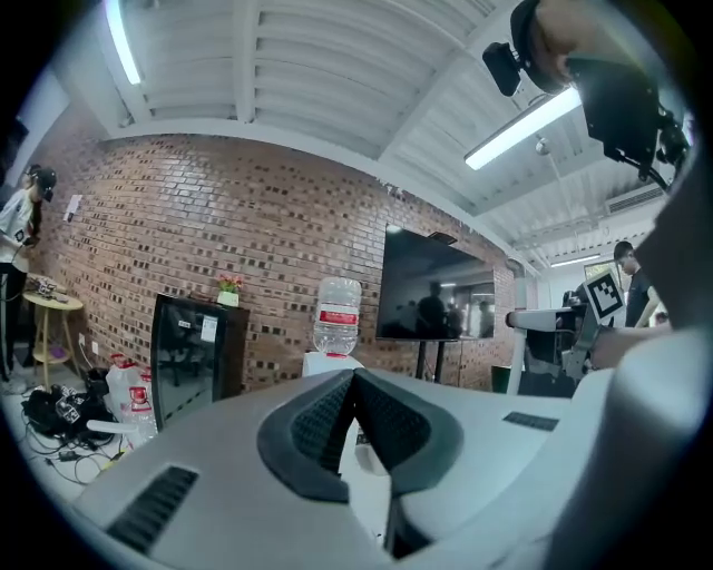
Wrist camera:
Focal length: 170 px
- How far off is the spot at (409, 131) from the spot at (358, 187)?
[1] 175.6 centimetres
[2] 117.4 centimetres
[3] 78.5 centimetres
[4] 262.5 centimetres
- 3
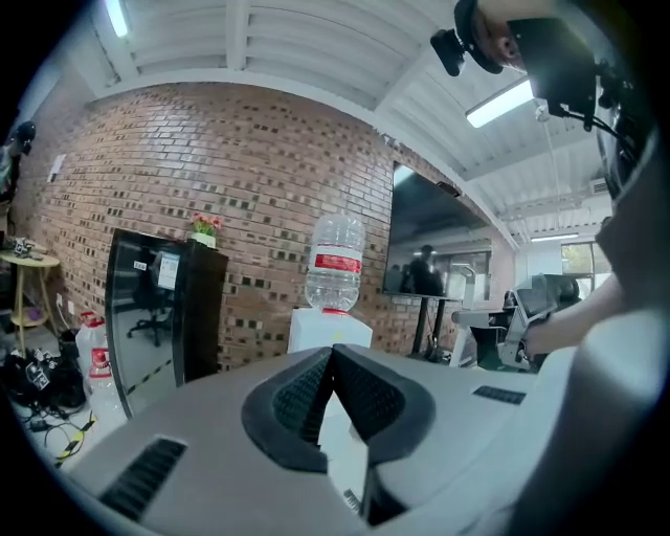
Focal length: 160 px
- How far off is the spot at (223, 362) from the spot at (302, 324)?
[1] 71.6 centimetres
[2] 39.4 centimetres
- 1
